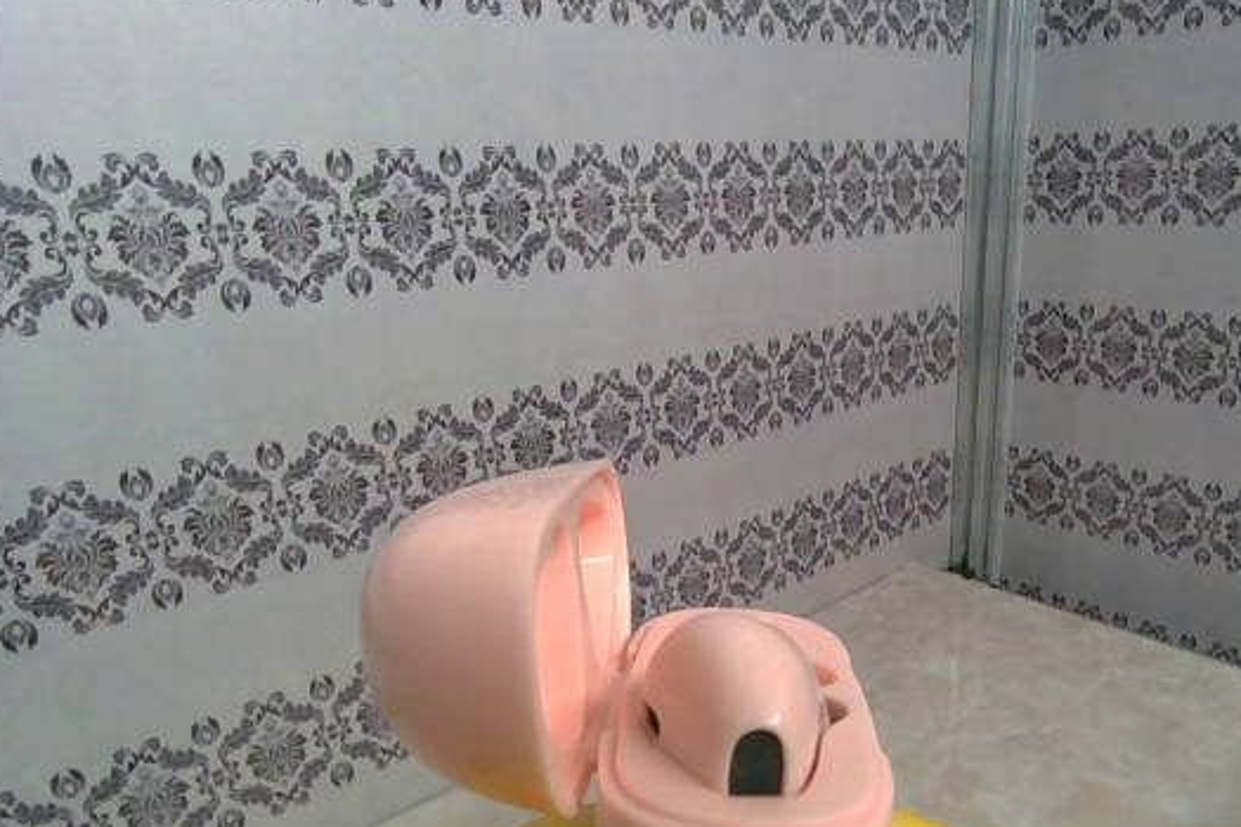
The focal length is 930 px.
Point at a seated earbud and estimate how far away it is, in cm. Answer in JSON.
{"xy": [731, 688], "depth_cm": 6.0}
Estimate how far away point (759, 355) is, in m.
0.677
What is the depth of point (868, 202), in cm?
71.8
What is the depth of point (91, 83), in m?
0.381
